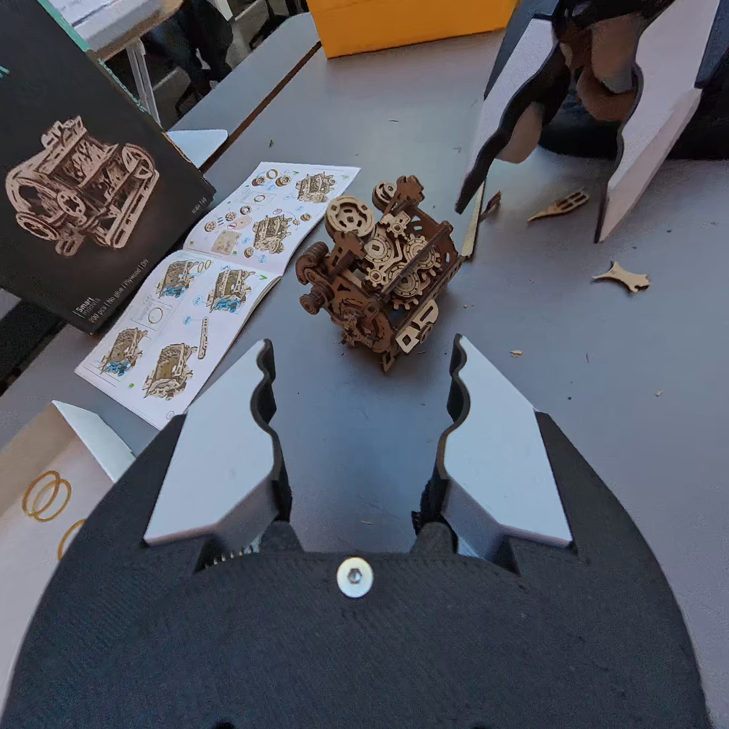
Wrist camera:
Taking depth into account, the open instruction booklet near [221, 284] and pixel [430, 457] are 23.0 centimeters apart.
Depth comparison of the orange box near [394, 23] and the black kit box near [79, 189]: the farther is the orange box.
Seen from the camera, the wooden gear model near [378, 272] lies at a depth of 16.0 centimeters.
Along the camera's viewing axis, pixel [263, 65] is 54.0 centimeters out.
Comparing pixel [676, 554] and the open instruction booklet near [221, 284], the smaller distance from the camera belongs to pixel [676, 554].
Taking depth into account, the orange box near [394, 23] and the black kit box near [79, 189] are 45.1 centimeters apart.
